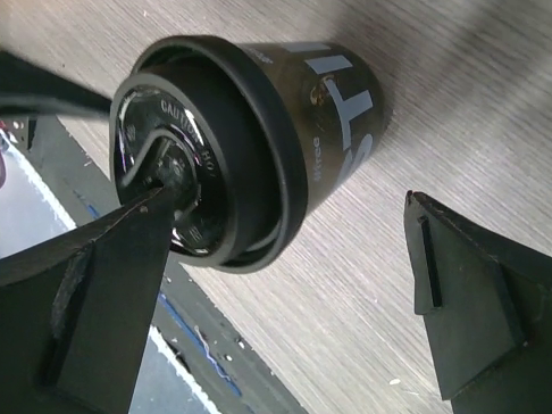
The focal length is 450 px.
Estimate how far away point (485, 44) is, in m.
0.18
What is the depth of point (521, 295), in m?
0.07
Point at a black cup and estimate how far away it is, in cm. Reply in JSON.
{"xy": [252, 130], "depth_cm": 13.3}
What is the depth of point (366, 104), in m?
0.19
